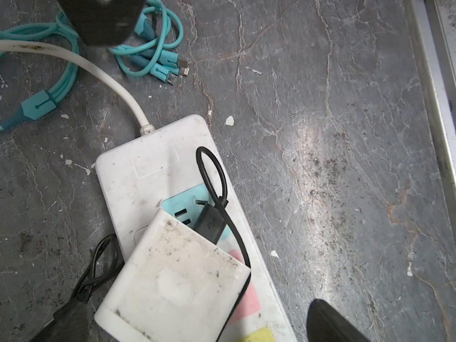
**To centre the white power strip at pixel column 151, row 161 in view, should the wrist camera pan left or right?**
left

**If you read the photo like a line of English text, does the white power strip at pixel column 151, row 161 come before or after the middle?**
before

